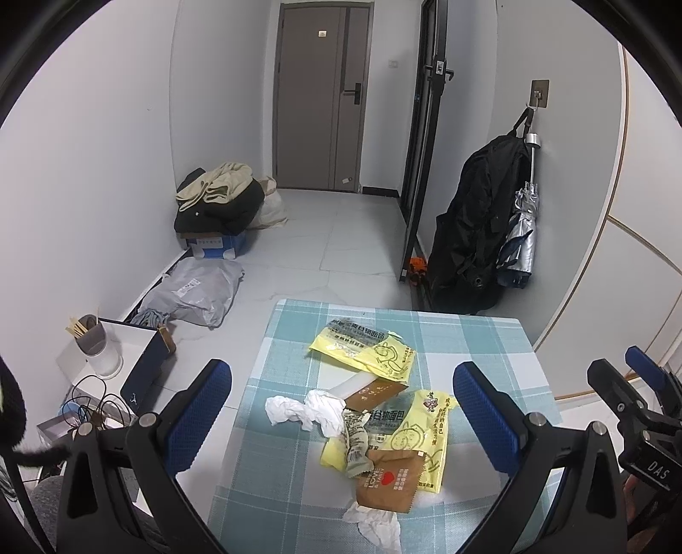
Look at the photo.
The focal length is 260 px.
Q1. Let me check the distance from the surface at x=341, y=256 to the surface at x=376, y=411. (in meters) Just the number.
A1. 1.16

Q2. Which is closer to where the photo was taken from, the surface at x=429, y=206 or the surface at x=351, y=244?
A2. surface at x=429, y=206

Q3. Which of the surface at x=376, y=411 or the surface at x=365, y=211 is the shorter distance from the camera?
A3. surface at x=376, y=411

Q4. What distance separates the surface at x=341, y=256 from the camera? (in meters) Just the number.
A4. 1.37

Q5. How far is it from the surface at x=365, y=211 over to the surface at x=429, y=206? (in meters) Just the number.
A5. 0.82

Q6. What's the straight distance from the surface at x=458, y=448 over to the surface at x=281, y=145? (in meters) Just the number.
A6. 2.52

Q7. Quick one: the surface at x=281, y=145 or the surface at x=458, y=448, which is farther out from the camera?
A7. surface at x=281, y=145

